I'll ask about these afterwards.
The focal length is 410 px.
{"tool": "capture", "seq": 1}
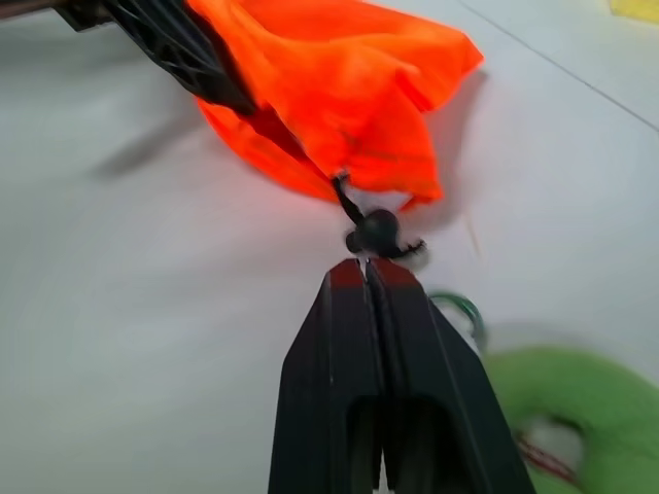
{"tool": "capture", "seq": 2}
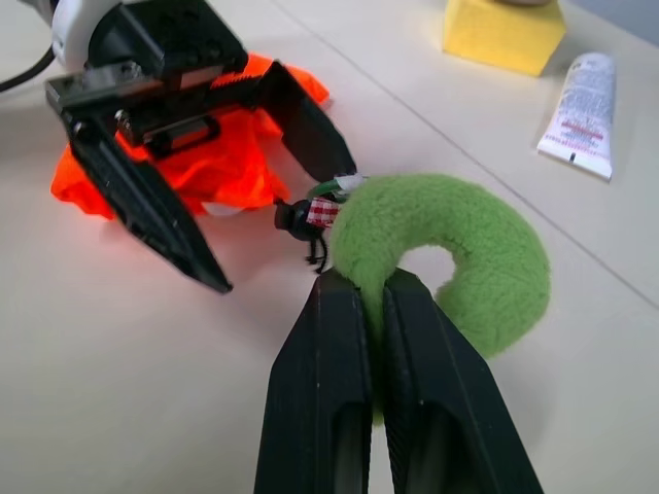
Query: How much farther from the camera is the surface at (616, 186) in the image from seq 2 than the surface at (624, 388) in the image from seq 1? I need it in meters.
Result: 0.186
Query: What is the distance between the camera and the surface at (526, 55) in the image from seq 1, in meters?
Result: 0.256
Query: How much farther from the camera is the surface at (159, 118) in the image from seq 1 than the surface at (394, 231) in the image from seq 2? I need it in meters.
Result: 0.109
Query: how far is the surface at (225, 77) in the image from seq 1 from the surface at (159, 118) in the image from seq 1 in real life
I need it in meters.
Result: 0.068
